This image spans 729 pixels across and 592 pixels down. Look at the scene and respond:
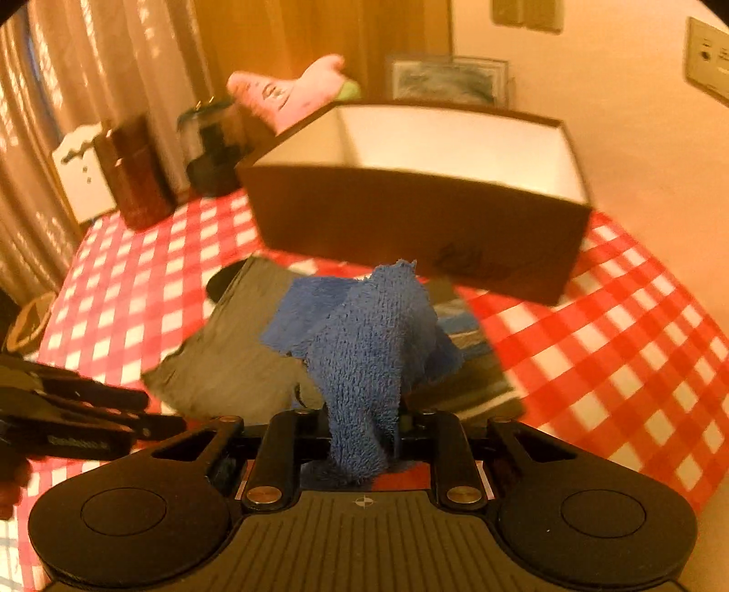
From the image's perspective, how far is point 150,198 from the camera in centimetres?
46.9

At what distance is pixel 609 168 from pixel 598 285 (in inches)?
8.05

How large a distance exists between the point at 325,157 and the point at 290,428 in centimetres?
46.6

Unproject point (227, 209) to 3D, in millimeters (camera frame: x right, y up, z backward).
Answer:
(-210, 165, -489)

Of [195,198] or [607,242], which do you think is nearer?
[607,242]

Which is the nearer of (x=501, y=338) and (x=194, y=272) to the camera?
(x=501, y=338)

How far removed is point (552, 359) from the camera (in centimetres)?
25.9

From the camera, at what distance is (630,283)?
11.81 inches

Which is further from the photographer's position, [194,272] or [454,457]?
[194,272]

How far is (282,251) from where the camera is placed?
0.39 m

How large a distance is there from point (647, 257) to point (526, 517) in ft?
1.49

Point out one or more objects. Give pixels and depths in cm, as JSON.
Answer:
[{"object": "pink plush toy", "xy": [292, 96], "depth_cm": 46.9}, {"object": "open brown box", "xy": [419, 214], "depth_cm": 28.0}, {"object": "striped cloth", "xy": [474, 364], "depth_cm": 24.3}, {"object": "blue terry cloth", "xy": [365, 346], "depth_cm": 9.3}]

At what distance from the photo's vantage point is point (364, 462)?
8.9cm

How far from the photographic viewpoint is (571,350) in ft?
0.85

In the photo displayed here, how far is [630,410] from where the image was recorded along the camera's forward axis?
0.21 metres

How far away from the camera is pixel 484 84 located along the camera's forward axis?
45.3 cm

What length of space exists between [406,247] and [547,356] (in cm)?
16.4

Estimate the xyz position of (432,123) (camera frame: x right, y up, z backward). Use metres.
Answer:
(0.101, 0.273, -0.424)
